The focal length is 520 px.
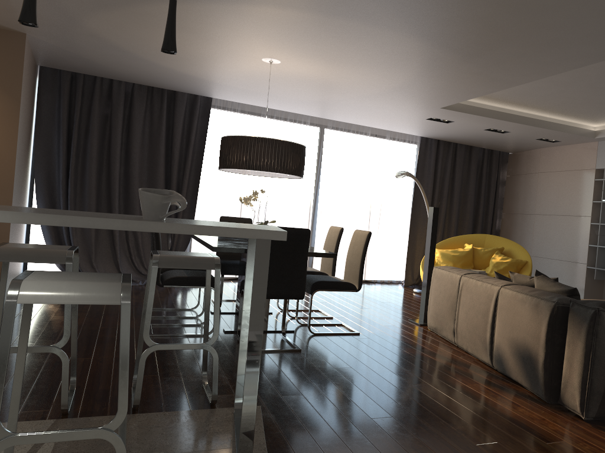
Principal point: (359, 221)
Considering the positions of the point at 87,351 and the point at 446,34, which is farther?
the point at 446,34

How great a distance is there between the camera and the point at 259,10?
12.2ft

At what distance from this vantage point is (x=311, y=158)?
26.6 ft

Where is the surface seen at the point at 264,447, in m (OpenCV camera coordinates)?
(-0.43, 1.03, 2.36)

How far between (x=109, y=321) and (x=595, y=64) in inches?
194

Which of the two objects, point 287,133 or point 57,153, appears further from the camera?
point 287,133

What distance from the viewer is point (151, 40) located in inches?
183

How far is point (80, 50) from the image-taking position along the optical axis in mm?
5174

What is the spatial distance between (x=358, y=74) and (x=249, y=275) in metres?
3.01

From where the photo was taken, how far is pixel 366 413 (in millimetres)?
2900

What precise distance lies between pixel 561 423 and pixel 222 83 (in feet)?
16.3

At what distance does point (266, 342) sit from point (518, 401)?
6.60ft

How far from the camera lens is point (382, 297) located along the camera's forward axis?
23.8 feet

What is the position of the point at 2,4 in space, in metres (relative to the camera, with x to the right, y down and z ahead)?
(-2.79, -1.70, 4.06)

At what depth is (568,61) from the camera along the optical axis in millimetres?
4224

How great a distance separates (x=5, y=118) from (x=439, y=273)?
4282 mm

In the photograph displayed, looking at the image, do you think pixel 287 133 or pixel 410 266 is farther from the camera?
pixel 410 266

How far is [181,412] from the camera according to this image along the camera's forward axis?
2687 millimetres

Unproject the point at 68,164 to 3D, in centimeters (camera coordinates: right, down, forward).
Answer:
(-361, -70, 644)

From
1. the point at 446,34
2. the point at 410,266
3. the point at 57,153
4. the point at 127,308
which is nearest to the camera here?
the point at 127,308

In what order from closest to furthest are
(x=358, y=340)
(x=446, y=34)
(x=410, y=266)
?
(x=446, y=34), (x=358, y=340), (x=410, y=266)

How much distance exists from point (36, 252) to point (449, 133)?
644cm

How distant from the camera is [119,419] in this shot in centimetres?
168
